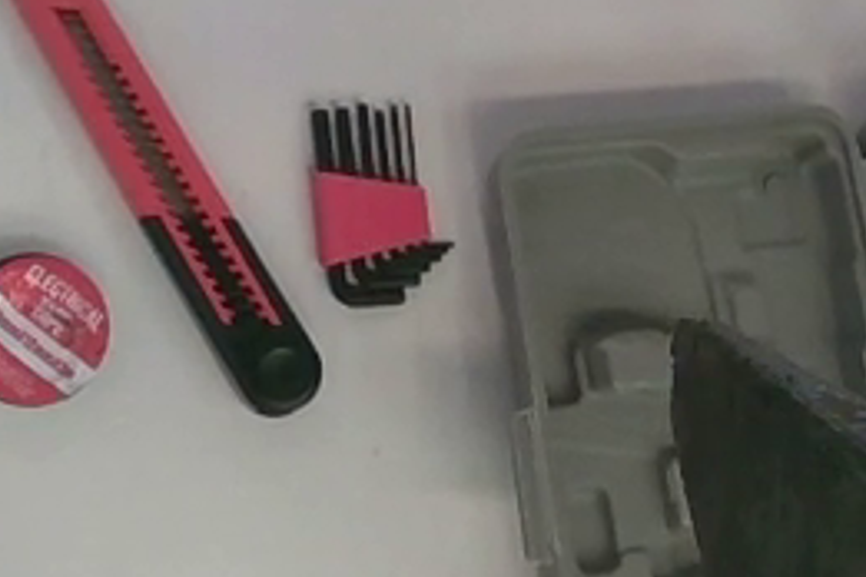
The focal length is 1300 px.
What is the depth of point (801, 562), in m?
0.11
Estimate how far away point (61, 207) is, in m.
0.38
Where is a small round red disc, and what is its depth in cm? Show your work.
Position in the image: (34, 323)
Edges: (31, 253), (31, 406)
Apparent span = 406 - 253 = 153 px
Real span: about 4.2 cm
Depth = focal length * real span / apparent span = 1300 * 4.2 / 153 = 35.7 cm
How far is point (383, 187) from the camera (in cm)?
39.2
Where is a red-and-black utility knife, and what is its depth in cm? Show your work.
Position in the image: (187, 223)
Edges: (123, 193), (194, 151)
Apparent span = sqrt((194 - 123)^2 + (193 - 151)^2) = 82 px
Real span: about 2.4 cm
Depth = focal length * real span / apparent span = 1300 * 2.4 / 82 = 38.0 cm
